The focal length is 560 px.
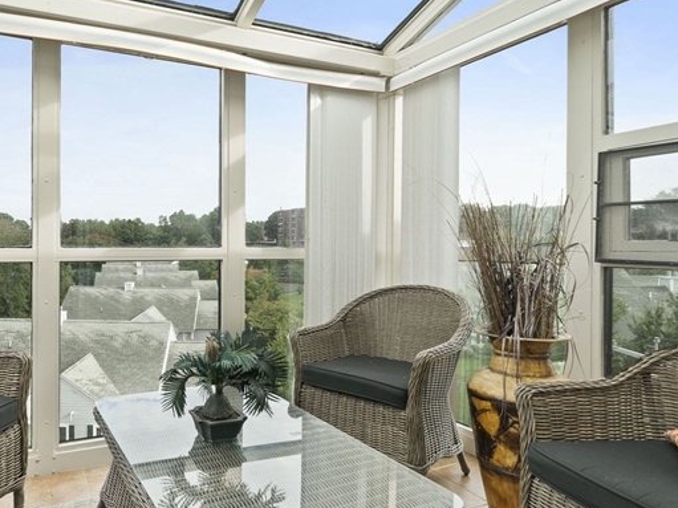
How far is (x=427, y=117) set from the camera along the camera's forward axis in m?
3.41

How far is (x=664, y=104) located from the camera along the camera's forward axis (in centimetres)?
252

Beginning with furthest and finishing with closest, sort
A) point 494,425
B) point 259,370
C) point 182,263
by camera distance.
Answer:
point 182,263 → point 494,425 → point 259,370

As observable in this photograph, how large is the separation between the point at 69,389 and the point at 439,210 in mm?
2261

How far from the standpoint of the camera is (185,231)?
299 cm

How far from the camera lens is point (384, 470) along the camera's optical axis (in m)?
1.68

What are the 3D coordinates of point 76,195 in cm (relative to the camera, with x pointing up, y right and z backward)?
(30, -136, -264)

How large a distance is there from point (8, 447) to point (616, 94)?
2.88 metres

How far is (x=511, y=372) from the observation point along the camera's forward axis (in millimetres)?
2492

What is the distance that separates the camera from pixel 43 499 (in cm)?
230

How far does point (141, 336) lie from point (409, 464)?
1452 millimetres

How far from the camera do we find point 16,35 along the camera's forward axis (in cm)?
226

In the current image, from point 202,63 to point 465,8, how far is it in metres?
1.43

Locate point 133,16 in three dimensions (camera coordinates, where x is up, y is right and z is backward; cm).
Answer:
(121, -104, -261)

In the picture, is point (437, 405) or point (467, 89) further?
point (467, 89)

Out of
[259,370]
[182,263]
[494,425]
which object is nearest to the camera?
[259,370]

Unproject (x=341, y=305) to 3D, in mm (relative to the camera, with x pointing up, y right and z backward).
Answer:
(-305, -24, -3427)

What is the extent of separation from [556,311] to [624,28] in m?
1.22

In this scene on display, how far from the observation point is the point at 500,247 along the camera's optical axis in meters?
2.58

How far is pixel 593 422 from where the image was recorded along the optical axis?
78.6 inches

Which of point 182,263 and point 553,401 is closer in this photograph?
point 553,401

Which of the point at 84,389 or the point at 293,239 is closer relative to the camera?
the point at 84,389

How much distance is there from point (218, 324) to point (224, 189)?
0.78 meters
